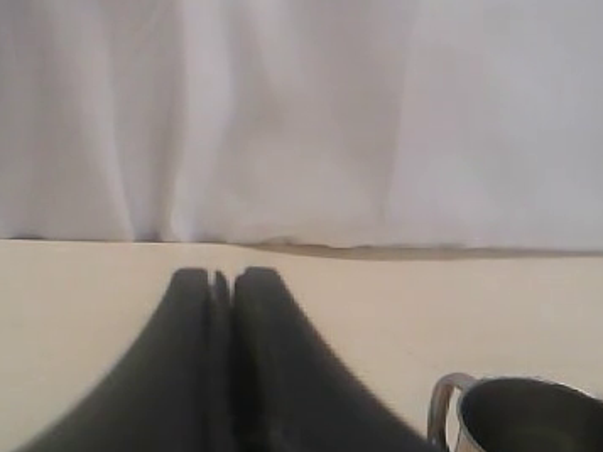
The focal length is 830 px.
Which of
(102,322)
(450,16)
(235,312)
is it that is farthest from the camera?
(450,16)

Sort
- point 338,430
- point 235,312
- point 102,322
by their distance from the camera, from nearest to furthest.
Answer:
point 338,430 → point 235,312 → point 102,322

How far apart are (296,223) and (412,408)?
0.22 meters

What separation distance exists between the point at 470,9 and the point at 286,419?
24.67 inches

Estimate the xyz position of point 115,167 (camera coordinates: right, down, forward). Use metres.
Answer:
(-0.151, -0.047, 0.666)

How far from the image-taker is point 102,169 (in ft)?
2.18

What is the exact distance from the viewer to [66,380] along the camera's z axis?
516mm

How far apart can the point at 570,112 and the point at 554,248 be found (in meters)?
0.13

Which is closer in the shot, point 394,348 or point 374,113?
point 394,348

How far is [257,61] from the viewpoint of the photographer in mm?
644

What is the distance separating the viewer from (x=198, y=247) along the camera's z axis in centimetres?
70.4

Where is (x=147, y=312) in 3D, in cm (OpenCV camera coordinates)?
(-11.0, 6.2, 59.8)

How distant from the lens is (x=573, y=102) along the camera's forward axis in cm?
71.5

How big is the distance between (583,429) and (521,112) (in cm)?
35.1

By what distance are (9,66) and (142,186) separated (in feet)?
0.47

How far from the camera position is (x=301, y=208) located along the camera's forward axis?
2.308 ft

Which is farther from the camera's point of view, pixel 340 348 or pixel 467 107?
pixel 467 107

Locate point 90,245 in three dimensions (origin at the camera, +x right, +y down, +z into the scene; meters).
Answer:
(-0.176, 0.017, 0.687)

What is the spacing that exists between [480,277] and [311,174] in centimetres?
16.3

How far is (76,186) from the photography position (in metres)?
0.67

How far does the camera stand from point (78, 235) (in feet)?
2.26

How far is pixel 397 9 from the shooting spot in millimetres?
647
